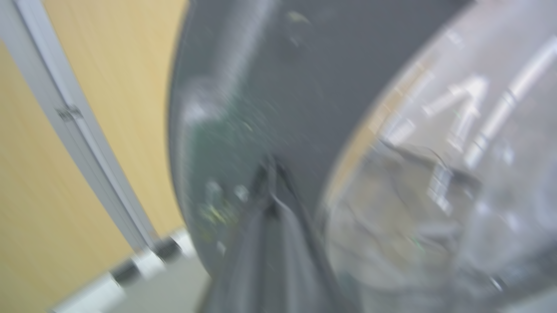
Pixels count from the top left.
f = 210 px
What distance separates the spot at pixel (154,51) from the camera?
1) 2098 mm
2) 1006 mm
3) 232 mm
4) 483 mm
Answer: 4
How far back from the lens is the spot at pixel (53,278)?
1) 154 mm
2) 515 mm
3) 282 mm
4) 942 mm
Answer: 2
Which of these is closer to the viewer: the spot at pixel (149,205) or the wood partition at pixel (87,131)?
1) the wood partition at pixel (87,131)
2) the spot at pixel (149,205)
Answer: 1
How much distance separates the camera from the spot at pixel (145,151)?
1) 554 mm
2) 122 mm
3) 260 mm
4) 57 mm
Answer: 1
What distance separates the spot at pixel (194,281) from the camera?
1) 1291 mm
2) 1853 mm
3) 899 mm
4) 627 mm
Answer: 4
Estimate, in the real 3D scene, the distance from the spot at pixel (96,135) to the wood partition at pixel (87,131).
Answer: 20 mm
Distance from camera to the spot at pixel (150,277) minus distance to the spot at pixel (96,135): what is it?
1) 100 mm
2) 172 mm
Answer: 2
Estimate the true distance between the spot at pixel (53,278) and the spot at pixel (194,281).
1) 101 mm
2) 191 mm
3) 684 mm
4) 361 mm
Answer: 4
